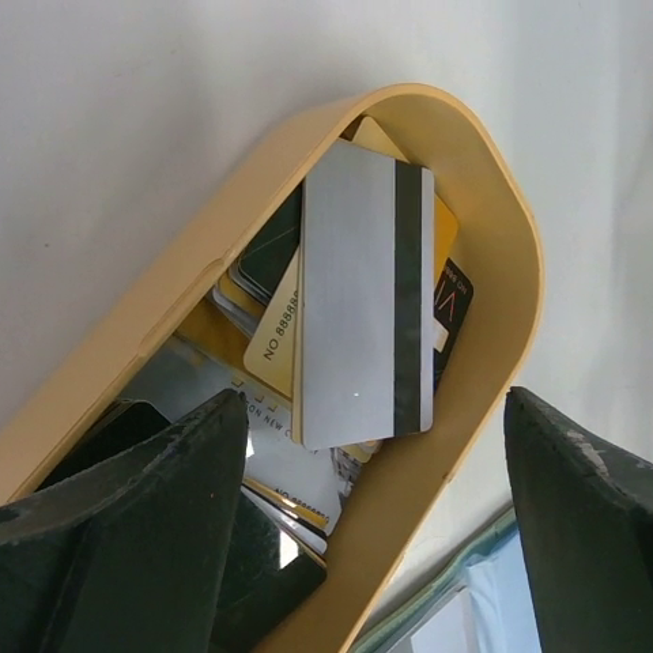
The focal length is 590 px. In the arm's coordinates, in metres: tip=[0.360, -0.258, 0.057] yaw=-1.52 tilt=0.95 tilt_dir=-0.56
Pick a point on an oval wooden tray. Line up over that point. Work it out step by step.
Oval wooden tray: pixel (433, 128)
Going straight down, the gripper lands at: (331, 388)
Error right in the picture ≈ 0.036 m
Error up in the picture ≈ 0.072 m
Picture right, in the arm's axes = (cos(yaw), sin(yaw)) = (cos(-1.52), sin(-1.52)) = (0.051, -0.999)
Picture up, in the arm's axes = (-sin(yaw), cos(yaw)) = (0.999, 0.051)
Move = error right × picture right + error up × picture up = 0.036 × (0.051, -0.999) + 0.072 × (0.999, 0.051) = (0.074, -0.032) m
Target = tip + move = (0.360, -0.258) + (0.074, -0.032) = (0.434, -0.290) m
Distance to move = √(0.074² + (-0.032)²) = 0.081 m
Lined up before moving (within 0.02 m)? 0.081 ≥ 0.02, so no
